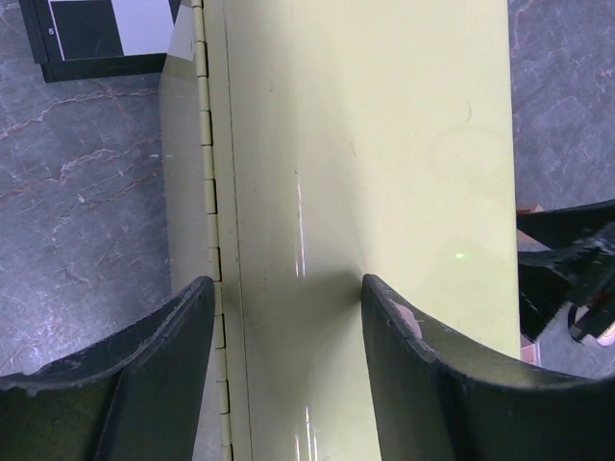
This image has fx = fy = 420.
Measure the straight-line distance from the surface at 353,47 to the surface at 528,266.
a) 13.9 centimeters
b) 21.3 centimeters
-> b)
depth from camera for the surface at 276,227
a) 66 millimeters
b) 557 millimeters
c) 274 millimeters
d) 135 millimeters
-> d)
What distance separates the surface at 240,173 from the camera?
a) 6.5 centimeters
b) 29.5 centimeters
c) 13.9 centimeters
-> c)
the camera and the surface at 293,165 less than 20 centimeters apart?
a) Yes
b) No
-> a)
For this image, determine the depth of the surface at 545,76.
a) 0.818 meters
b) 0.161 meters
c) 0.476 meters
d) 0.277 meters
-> c)
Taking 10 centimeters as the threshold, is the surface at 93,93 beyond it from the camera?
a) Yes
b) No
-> a)
